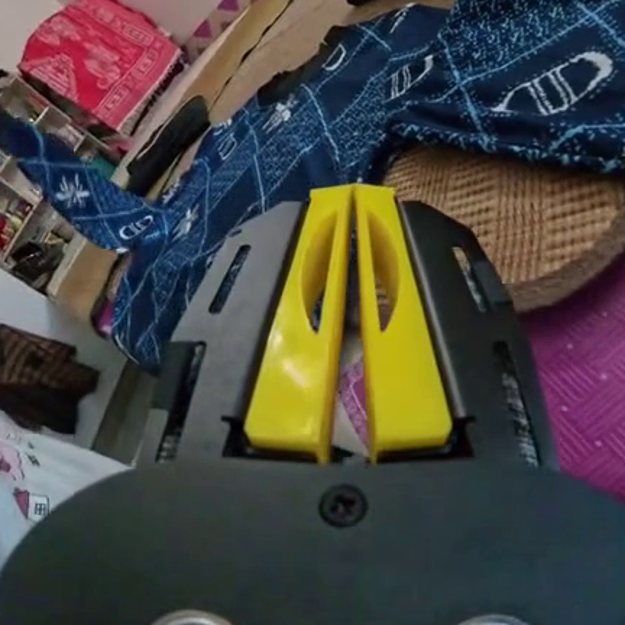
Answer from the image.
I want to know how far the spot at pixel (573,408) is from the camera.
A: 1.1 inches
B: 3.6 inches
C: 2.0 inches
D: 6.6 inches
D
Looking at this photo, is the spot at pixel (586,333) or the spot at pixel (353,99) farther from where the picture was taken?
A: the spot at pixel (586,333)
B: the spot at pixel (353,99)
B
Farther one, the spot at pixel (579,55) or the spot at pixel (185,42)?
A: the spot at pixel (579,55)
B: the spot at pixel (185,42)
B
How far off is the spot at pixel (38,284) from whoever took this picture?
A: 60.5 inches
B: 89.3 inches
B
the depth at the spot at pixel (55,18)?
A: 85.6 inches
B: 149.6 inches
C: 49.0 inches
A
